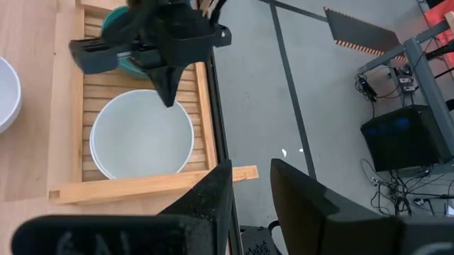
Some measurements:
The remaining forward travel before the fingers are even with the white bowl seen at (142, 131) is 28.3 centimetres.
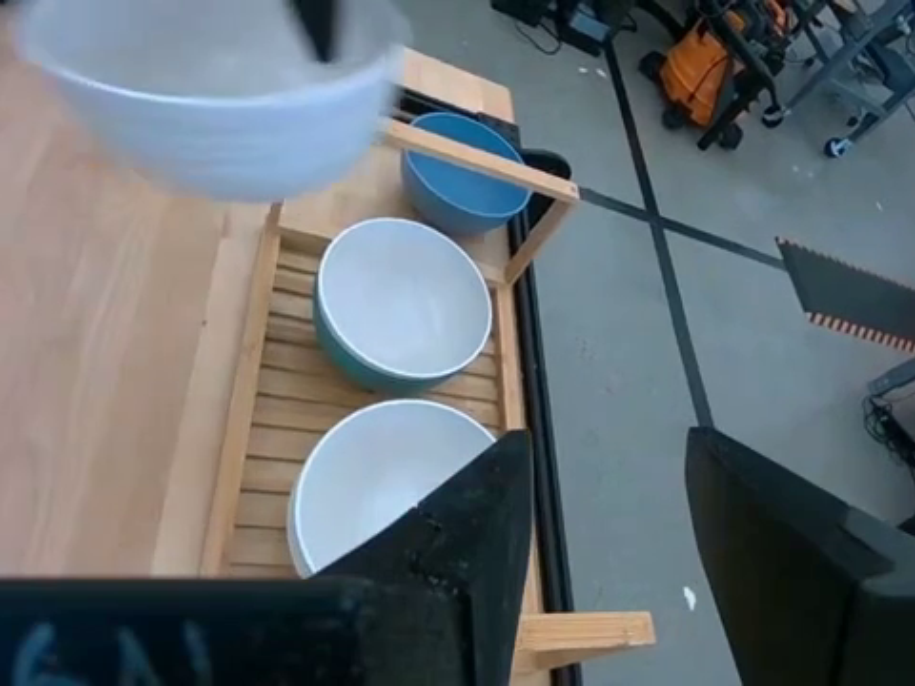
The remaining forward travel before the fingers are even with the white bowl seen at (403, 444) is 31.7 centimetres.
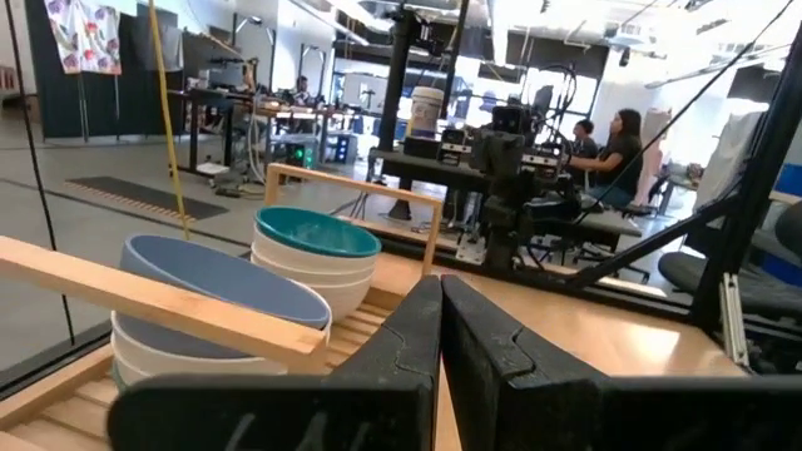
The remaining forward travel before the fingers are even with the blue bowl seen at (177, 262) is 18.5 centimetres.
